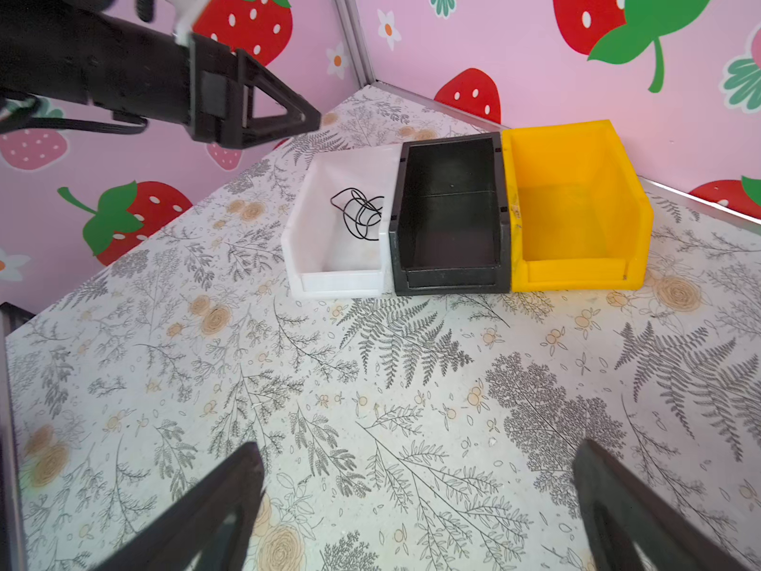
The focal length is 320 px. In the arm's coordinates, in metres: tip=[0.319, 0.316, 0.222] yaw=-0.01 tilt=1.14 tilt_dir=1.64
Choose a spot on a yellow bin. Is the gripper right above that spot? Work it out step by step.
Yellow bin: pixel (575, 282)
Spot straight below the gripper: (456, 513)
Error right in the picture: about 0.131 m
Error up in the picture: about 0.169 m
Picture right, in the arm's axes = (cos(yaw), sin(yaw)) = (cos(-0.01), sin(-0.01)) = (1.000, -0.010)
Picture up, in the arm's axes = (-sin(yaw), cos(yaw)) = (0.010, 1.000)
Move = error right * picture right + error up * picture up = 0.131 * (1.000, -0.010) + 0.169 * (0.010, 1.000) = (0.133, 0.168) m
New position = tip + move = (0.319, 0.316) + (0.133, 0.168) = (0.452, 0.484) m
Distance to move = sqrt(0.133^2 + 0.168^2) = 0.214 m
Lined up (within 0.02 m)? 0.214 >= 0.02, so no
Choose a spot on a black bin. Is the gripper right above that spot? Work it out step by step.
Black bin: pixel (449, 284)
Spot straight below the gripper: (456, 513)
Error right in the picture: about 0.010 m, ignoring height (the point only appears left of the landing spot because of the viewpoint)
Error up in the picture: about 0.183 m
Picture right, in the arm's axes = (cos(yaw), sin(yaw)) = (cos(-0.01), sin(-0.01)) = (1.000, -0.010)
Picture up, in the arm's axes = (-sin(yaw), cos(yaw)) = (0.010, 1.000)
Move = error right * picture right + error up * picture up = 0.010 * (1.000, -0.010) + 0.183 * (0.010, 1.000) = (0.012, 0.183) m
New position = tip + move = (0.319, 0.316) + (0.012, 0.183) = (0.331, 0.499) m
Distance to move = sqrt(0.012^2 + 0.183^2) = 0.183 m
Lined up (within 0.02 m)? 0.183 >= 0.02, so no
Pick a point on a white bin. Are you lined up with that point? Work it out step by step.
White bin: pixel (338, 284)
Spot straight below the gripper: (456, 513)
Error right in the picture: about -0.112 m
Error up in the picture: about 0.195 m
Picture right, in the arm's axes = (cos(yaw), sin(yaw)) = (cos(-0.01), sin(-0.01)) = (1.000, -0.010)
Picture up, in the arm's axes = (-sin(yaw), cos(yaw)) = (0.010, 1.000)
Move = error right * picture right + error up * picture up = -0.112 * (1.000, -0.010) + 0.195 * (0.010, 1.000) = (-0.110, 0.196) m
New position = tip + move = (0.319, 0.316) + (-0.110, 0.196) = (0.209, 0.512) m
Distance to move = sqrt((-0.110)^2 + 0.196^2) = 0.225 m
Lined up (within 0.02 m)? 0.225 >= 0.02, so no
